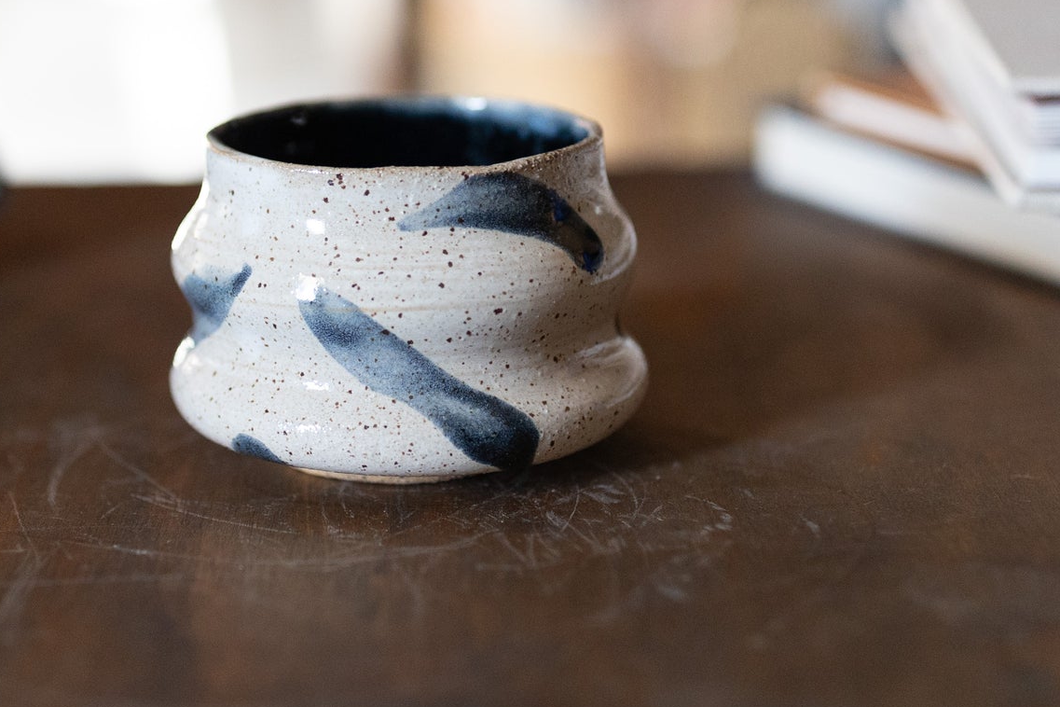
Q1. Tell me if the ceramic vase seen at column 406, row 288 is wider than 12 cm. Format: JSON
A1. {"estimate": false}

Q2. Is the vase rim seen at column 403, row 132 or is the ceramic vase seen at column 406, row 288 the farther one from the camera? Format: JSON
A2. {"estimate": "vase rim"}

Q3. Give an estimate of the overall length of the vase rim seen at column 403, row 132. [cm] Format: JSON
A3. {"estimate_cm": 8.6}

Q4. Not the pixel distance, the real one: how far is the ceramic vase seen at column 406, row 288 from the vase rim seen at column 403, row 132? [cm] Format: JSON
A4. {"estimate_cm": 8.3}

